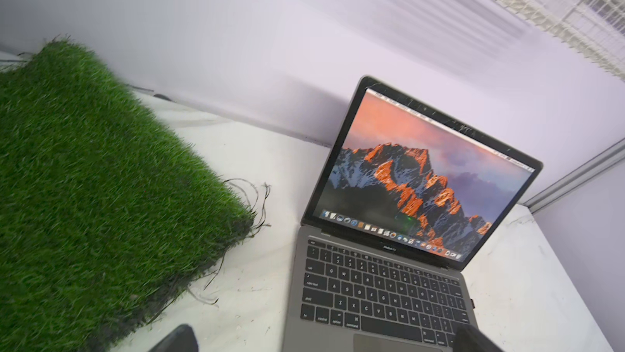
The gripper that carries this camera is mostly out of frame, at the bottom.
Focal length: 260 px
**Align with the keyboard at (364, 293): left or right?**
Right.

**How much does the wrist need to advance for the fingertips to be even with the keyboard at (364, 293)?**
About 19.8 cm.

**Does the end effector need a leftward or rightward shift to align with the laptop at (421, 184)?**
Right.

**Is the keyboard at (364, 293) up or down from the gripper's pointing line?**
Down.

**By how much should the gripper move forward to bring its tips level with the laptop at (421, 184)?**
About 27.2 cm.

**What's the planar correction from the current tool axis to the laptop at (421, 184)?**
Right by 13.1 cm, down by 7.0 cm.

